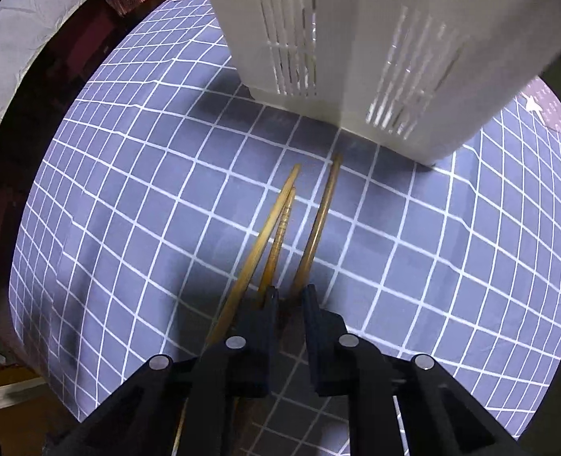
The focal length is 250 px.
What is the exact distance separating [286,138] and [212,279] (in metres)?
0.095

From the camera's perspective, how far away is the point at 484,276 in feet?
0.380

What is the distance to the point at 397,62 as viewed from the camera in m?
0.071

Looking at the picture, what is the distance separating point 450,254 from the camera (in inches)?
4.77

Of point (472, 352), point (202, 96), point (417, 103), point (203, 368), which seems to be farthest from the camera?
point (202, 96)

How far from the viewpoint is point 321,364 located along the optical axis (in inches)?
2.76

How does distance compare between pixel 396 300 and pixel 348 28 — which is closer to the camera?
pixel 348 28

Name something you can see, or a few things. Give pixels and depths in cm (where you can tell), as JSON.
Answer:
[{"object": "checked cloth", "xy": [129, 195], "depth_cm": 15.2}, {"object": "holder", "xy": [369, 51], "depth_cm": 7.3}, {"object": "white cloth", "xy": [12, 51]}]

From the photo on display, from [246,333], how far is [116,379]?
0.142m

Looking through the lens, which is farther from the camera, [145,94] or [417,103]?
[145,94]

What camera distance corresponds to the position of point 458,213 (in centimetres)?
12.4

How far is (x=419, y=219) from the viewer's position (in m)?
0.127

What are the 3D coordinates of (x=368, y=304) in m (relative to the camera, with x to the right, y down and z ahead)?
(0.047, 0.041, 0.123)

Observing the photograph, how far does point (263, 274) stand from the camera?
0.131m

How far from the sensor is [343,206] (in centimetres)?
13.4

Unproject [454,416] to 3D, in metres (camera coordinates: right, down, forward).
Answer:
(0.048, 0.052, 0.040)

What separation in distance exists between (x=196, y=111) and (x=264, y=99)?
52 mm

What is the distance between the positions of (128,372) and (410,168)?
23.4 cm
